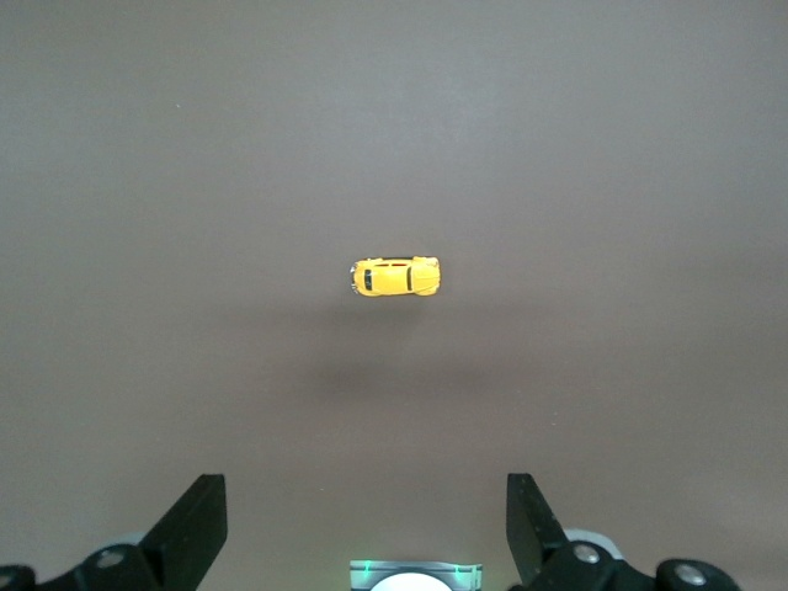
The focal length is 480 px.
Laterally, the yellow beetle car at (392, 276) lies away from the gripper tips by 0.003 metres to the right.
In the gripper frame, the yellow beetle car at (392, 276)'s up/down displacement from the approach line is 0.055 metres up.
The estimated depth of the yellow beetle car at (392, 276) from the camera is 0.573 metres.
